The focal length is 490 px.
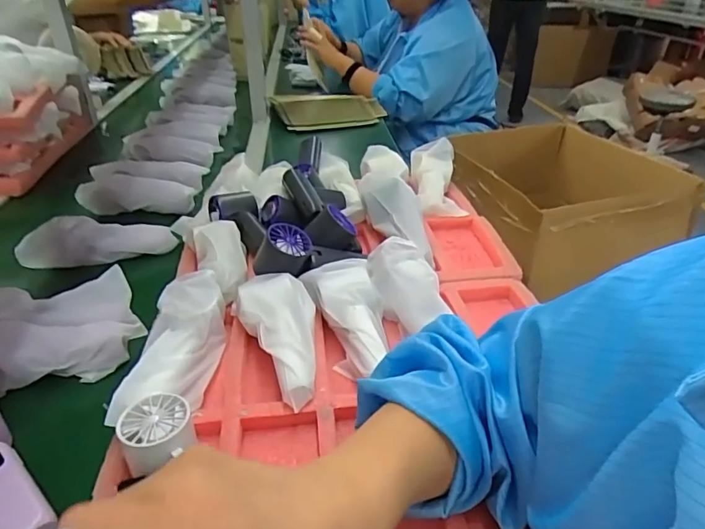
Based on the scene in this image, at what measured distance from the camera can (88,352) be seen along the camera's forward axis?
496mm

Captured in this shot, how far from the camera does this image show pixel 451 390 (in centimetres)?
32.4

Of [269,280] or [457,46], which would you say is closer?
[269,280]

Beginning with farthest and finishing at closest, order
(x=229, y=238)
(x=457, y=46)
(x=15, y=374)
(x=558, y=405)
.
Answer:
(x=457, y=46) → (x=229, y=238) → (x=15, y=374) → (x=558, y=405)

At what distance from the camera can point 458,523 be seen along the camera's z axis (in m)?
0.35

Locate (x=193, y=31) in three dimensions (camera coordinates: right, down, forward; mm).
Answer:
(-705, -1032, 2181)

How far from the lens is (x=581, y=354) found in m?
0.26

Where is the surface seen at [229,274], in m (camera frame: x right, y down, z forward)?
(-0.133, 0.011, 0.533)

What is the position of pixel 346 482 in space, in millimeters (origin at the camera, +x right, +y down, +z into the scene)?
(-3, 105, 237)

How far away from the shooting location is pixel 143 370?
1.407 feet

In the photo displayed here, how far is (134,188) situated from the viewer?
772 millimetres

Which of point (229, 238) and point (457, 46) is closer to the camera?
point (229, 238)

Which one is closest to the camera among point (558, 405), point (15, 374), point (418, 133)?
point (558, 405)

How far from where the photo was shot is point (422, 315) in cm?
51.0

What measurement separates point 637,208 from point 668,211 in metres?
0.13

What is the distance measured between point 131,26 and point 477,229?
6.776ft

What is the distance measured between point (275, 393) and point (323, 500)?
10.42 inches

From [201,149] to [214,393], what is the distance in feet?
2.02

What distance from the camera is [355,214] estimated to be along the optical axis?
698mm

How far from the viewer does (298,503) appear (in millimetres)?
211

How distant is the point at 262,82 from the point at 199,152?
1.196 feet

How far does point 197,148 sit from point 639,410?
0.88 metres

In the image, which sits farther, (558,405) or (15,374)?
(15,374)
